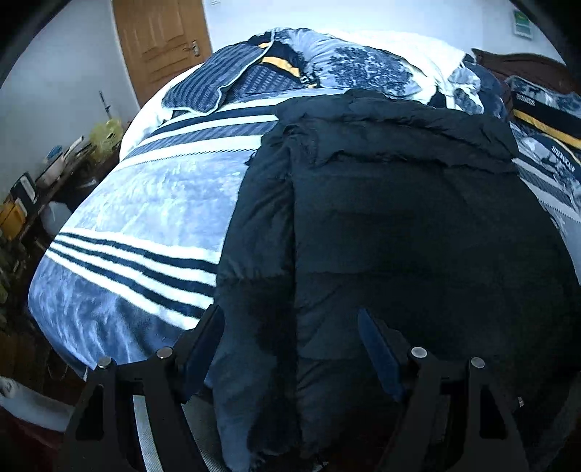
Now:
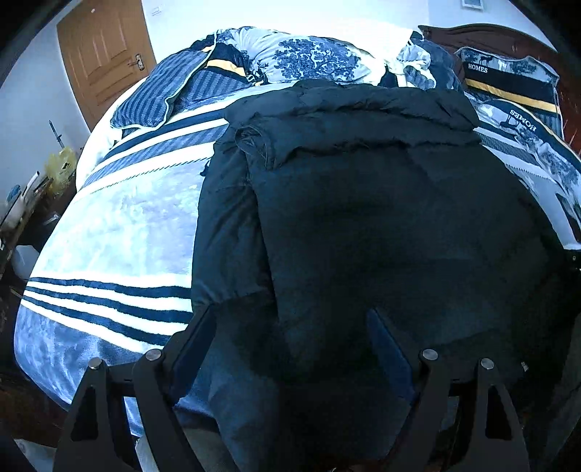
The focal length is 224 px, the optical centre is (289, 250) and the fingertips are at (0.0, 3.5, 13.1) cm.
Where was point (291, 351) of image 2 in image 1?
[301, 334]
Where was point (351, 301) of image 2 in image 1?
[366, 297]
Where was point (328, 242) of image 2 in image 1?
[354, 241]
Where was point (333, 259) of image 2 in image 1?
[356, 256]
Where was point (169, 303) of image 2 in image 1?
[194, 274]
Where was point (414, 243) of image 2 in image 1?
[436, 255]
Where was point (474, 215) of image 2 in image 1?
[499, 242]
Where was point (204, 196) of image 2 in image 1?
[245, 183]
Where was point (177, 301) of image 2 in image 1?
[202, 274]
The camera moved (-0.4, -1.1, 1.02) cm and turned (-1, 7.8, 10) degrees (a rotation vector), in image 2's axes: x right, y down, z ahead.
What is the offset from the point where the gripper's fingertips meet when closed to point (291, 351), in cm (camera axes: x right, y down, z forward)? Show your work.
In image 1: (301, 334)
Lens distortion: too large to triangulate
Estimated depth ≈ 13.8 cm
Right of the camera ≈ 0.1 cm
Down from the camera ≈ 6.7 cm
From the fingertips = (right, down, depth) - fingertips = (0.1, 6.7, 13.8) - (0.0, 3.5, 13.1) = (0.1, 3.2, 0.7) cm
Would closing now pinch that exact spot? no
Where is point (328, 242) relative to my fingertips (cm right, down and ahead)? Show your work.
In image 1: (354, 241)
Lens distortion: small
Corrected for the turn = (354, 241) rotated by (1, -7.8, -10) degrees = (319, 229)
Parallax in y = 229 - 242 = -13 px
Pixels from centre = 229 - 250 = -21 px
Depth = (focal length * move down - pixels from centre * move ahead) / parallax = (224 * (-1.1) - (-21) * 1.02) / (-13) = (-246.4 - (-21.42)) / (-13) = -224.98 / (-13) = 17.3 cm
Right of the camera = (x - centre x) * depth / focal length = (328 - 289) * 17.3 / 224 = 3.0 cm
Down from the camera = (y - centre y) * depth / focal length = (242 - 250) * 17.3 / 224 = -0.6 cm
From the fingertips = (right, down, depth) - fingertips = (3.0, -0.6, 17.3) - (0.0, 3.5, 13.1) = (3.0, -4.1, 4.2) cm
Would closing now pinch that exact spot? no
